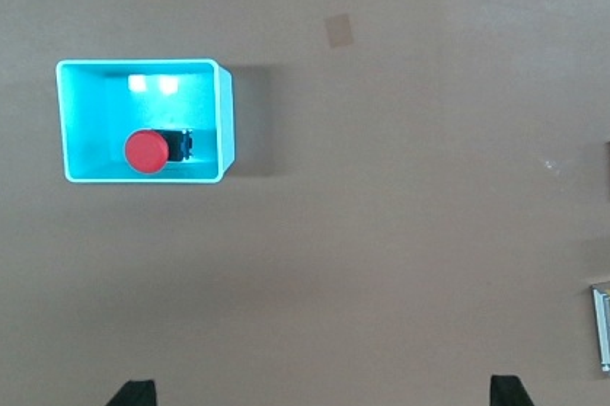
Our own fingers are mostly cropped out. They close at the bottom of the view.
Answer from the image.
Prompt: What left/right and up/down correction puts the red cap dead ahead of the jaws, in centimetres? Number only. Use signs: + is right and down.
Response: -18.0, -6.1

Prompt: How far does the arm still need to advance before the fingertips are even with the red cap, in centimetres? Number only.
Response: 33.6

